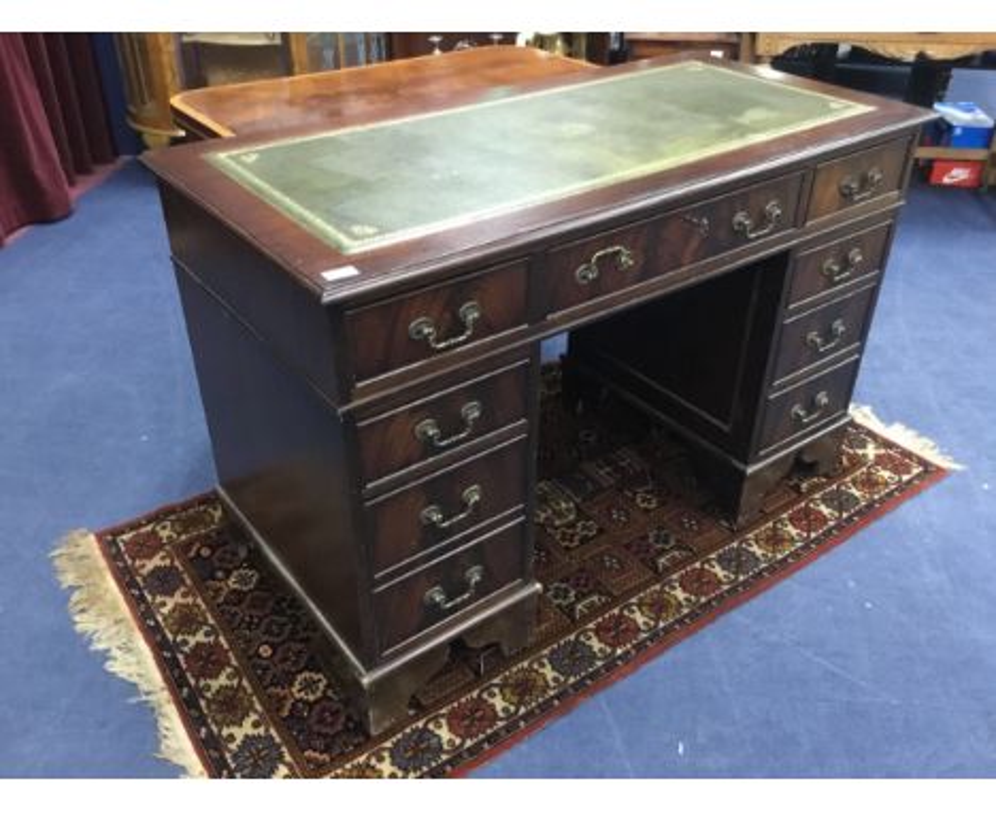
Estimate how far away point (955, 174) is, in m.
3.393
